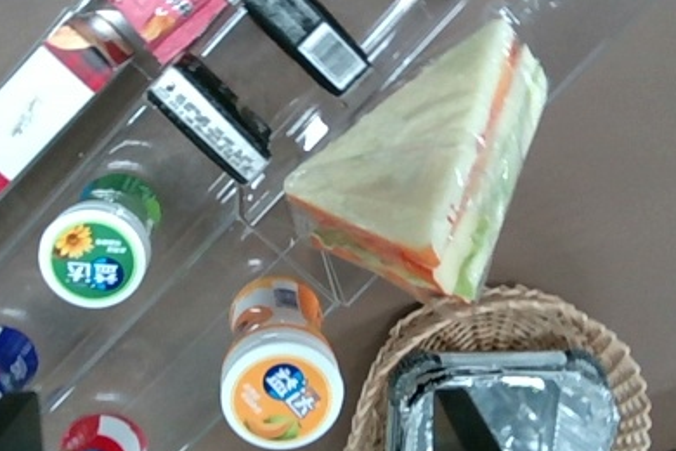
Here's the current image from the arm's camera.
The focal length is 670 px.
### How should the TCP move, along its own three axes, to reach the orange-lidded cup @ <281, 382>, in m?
0.007 meters to the right, 0.060 meters down, 0.134 meters forward.

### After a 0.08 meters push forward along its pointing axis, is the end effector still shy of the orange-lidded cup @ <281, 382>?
Yes.

